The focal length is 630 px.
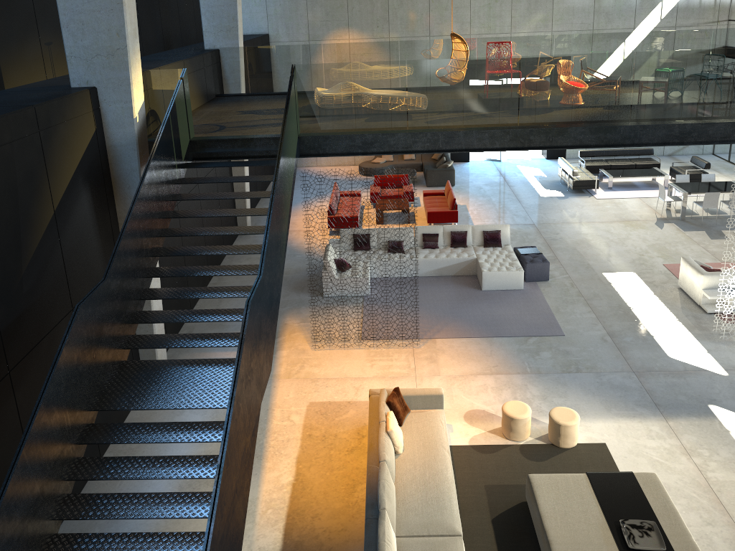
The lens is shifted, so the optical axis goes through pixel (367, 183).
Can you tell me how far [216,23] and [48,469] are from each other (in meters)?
11.5

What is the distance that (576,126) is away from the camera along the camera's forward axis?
984cm

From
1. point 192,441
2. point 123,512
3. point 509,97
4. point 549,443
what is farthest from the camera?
point 509,97

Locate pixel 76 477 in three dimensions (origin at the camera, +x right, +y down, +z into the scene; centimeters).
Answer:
(-278, 281, 602)

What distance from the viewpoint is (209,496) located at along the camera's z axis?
5.93 meters

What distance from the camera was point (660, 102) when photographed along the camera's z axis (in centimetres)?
1203

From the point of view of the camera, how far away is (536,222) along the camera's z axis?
1680 cm

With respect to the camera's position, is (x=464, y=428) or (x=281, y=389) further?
(x=281, y=389)

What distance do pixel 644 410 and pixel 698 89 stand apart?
6798 millimetres

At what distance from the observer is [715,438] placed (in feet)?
27.9

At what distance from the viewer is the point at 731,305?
11.7 m

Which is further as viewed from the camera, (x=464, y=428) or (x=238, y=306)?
(x=238, y=306)

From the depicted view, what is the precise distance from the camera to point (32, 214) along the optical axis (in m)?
7.11

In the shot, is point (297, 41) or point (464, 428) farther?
point (297, 41)

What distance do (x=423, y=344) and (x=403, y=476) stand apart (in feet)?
12.1

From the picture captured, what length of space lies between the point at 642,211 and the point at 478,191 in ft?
15.5

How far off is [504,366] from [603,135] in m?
4.06

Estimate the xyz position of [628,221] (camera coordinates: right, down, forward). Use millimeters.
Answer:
(6872, 996, 16589)

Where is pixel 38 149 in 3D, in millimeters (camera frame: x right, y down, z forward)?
(-3795, -392, 7262)

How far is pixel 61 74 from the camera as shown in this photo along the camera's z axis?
10.4 metres

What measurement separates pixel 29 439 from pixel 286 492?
3.52m

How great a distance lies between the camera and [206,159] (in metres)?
10.1

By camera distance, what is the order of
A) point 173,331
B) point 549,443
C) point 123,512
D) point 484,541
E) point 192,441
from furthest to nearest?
point 173,331
point 549,443
point 484,541
point 192,441
point 123,512
